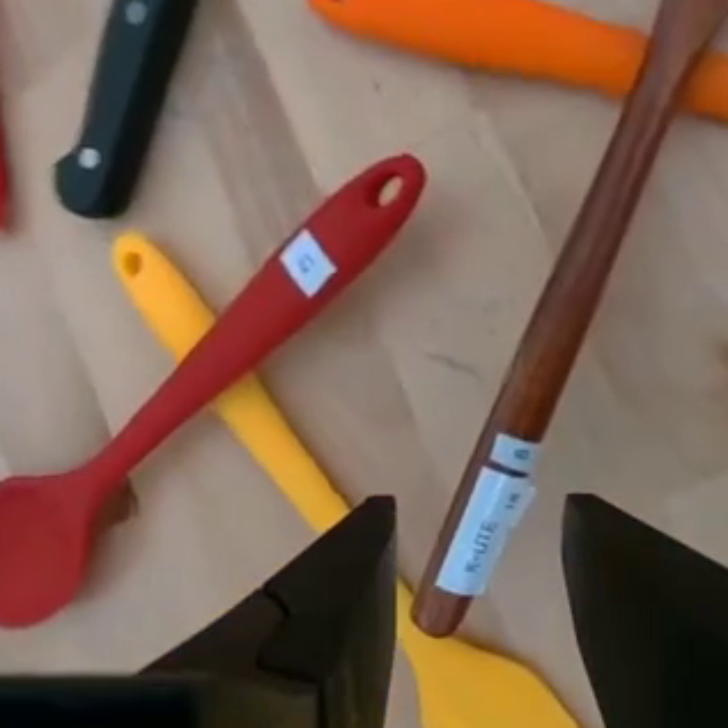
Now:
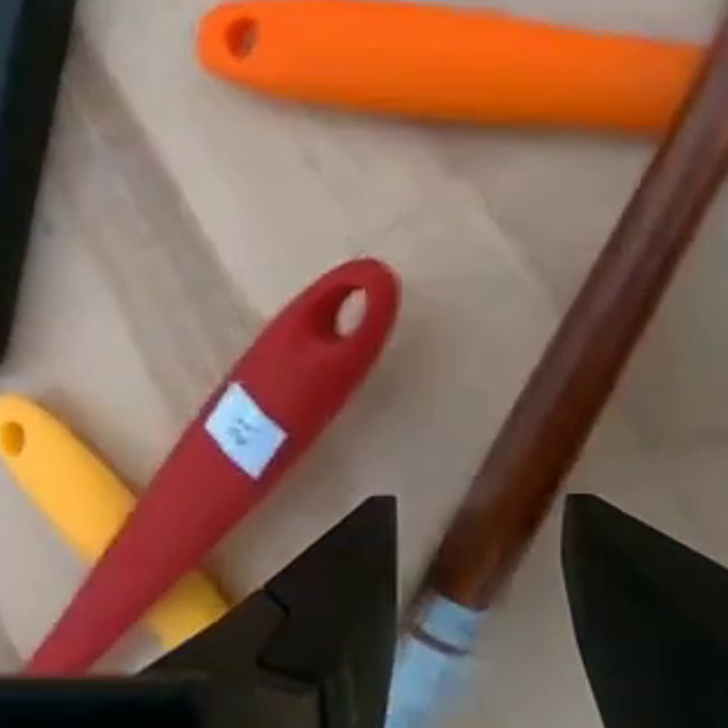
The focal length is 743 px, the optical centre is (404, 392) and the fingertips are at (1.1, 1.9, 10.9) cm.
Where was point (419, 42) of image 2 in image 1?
[464, 7]
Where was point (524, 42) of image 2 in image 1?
[534, 17]
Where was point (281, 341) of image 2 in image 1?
[341, 203]
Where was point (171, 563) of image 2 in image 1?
[239, 360]
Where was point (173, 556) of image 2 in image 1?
[239, 358]
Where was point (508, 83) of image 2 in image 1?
[520, 45]
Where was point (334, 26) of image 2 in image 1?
out of view
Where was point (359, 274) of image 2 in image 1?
[399, 165]
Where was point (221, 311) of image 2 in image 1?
[295, 187]
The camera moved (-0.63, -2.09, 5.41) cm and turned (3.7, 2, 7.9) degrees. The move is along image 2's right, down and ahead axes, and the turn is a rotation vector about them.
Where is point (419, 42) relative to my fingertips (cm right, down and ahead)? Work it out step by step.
Same point in image 1: (464, 7)
Lens distortion: small
Without the rotation = (464, 7) rotated by (-3.7, -2, -7.9) degrees = (388, 64)
Parallax in x = 388 − 419 = -31 px
Pixels from centre = 388 − 404 = -16 px
Depth = (focal length × move right − pixels from centre × move ahead) ÷ parallax = (743 × (-0.63) − (-16) × 5.41) ÷ (-31) = (-468.09 − (-86.56)) ÷ (-31) = -381.53 ÷ (-31) = 12.3 cm
Right of the camera = (x − centre x) × depth ÷ focal length = (419 − 404) × 12.3 ÷ 743 = 0.2 cm
Down from the camera = (y − centre y) × depth ÷ focal length = (42 − 392) × 12.3 ÷ 743 = -5.8 cm
From the fingertips = (right, down, depth) − fingertips = (0.2, -5.8, 12.3) − (1.1, 1.9, 10.9) = (-0.9, -7.7, 1.4) cm
Would closing now pinch that exact spot? no
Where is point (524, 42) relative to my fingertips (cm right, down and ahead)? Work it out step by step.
Same point in image 1: (534, 17)
Lens distortion: small
Without the rotation = (534, 17) rotated by (-3.7, -2, -7.9) degrees = (456, 65)
Parallax in x = 456 − 524 = -68 px
Pixels from centre = 456 − 404 = 52 px
Depth = (focal length × move right − pixels from centre × move ahead) ÷ parallax = (743 × (-0.63) − 52 × 5.41) ÷ (-68) = (-468.09 − 281.32) ÷ (-68) = -749.41 ÷ (-68) = 11.0 cm
Right of the camera = (x − centre x) × depth ÷ focal length = (524 − 404) × 11.0 ÷ 743 = 1.8 cm
Down from the camera = (y − centre y) × depth ÷ focal length = (42 − 392) × 11.0 ÷ 743 = -5.2 cm
From the fingertips = (right, down, depth) − fingertips = (1.8, -5.2, 11.0) − (1.1, 1.9, 10.9) = (0.7, -7.1, 0.1) cm
Would closing now pinch that exact spot? no
